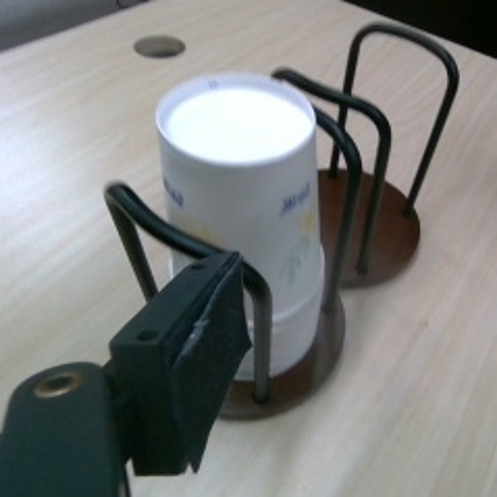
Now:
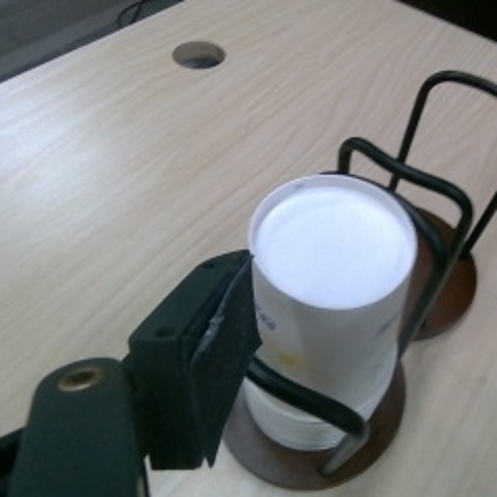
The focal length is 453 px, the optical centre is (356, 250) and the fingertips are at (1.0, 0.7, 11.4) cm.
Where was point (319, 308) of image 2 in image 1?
[217, 166]
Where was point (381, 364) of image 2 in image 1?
[297, 260]
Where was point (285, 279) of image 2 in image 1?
[188, 146]
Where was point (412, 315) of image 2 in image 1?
[342, 241]
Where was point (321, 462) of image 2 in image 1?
[253, 389]
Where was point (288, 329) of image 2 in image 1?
[195, 201]
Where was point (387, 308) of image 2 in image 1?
[290, 175]
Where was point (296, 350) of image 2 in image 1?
[204, 223]
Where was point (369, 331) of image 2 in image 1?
[272, 201]
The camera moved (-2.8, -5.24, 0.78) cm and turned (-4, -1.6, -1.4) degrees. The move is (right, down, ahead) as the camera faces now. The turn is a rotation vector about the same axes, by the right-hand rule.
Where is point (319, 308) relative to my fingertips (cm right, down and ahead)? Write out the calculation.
Match in image 1: (217, 166)
Lens distortion: small
Without the rotation = (217, 166) rotated by (4, 1.6, 1.4) degrees = (231, 130)
Disparity in y = 130 − 308 = -178 px
Pixels from centre = 130 − 250 = -120 px
Depth = (focal length × move down − pixels from centre × move ahead) / disparity = (453 × (-5.24) − (-120) × 0.78) / (-178) = (-2373.72 − (-93.6)) / (-178) = -2280.12 / (-178) = 12.8 cm
Right of the camera = (x − centre x) × depth / focal length = (319 − 356) × 12.8 / 453 = -1.0 cm
Down from the camera = (y − centre y) × depth / focal length = (308 − 250) × 12.8 / 453 = 1.6 cm
Offset = (right, down, depth) − fingertips = (-1.0, 1.6, 12.8) − (1.0, 0.7, 11.4) = (-2.0, 0.9, 1.4) cm
Between the fingers? maybe
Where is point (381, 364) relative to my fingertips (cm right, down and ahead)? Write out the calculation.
Match in image 1: (297, 260)
Lens distortion: small
Without the rotation = (297, 260) rotated by (4, 1.6, 1.4) degrees = (310, 227)
Disparity in y = 227 − 364 = -137 px
Pixels from centre = 227 − 250 = -23 px
Depth = (focal length × move down − pixels from centre × move ahead) / disparity = (453 × (-5.24) − (-23) × 0.78) / (-137) = (-2373.72 − (-17.94)) / (-137) = -2355.78 / (-137) = 17.2 cm
Right of the camera = (x − centre x) × depth / focal length = (381 − 356) × 17.2 / 453 = 0.9 cm
Down from the camera = (y − centre y) × depth / focal length = (364 − 250) × 17.2 / 453 = 4.3 cm
Offset = (right, down, depth) − fingertips = (0.9, 4.3, 17.2) − (1.0, 0.7, 11.4) = (-0.1, 3.6, 5.8) cm
Between the fingers? no
